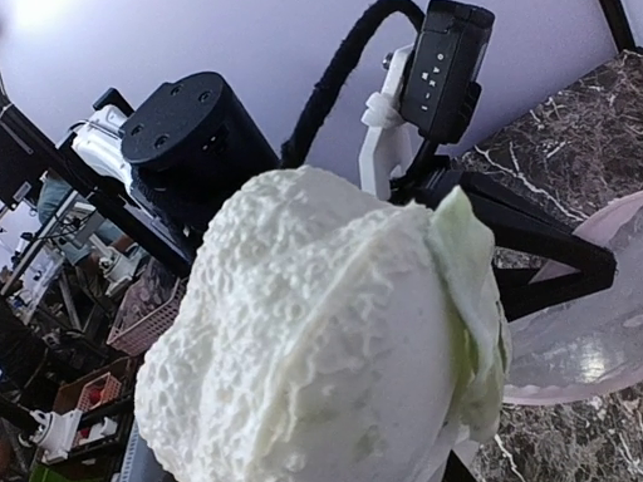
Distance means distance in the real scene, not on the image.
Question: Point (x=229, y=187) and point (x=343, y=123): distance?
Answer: 58.0 cm.

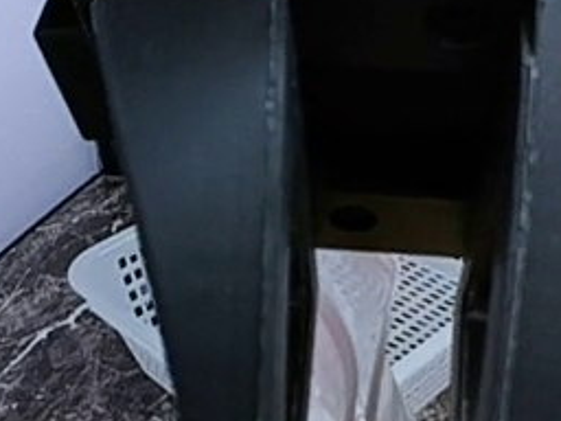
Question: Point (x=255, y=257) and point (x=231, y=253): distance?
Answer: 0.2 cm.

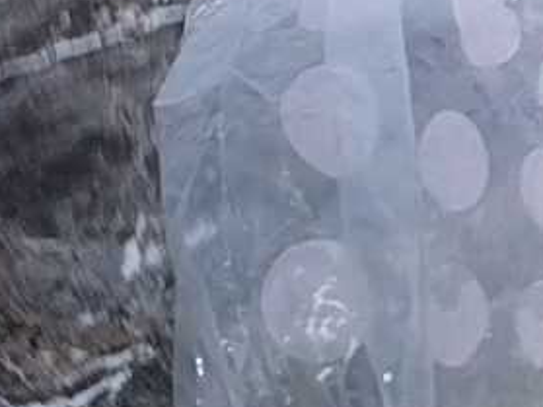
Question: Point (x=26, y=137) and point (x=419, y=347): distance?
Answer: 19.8 cm.

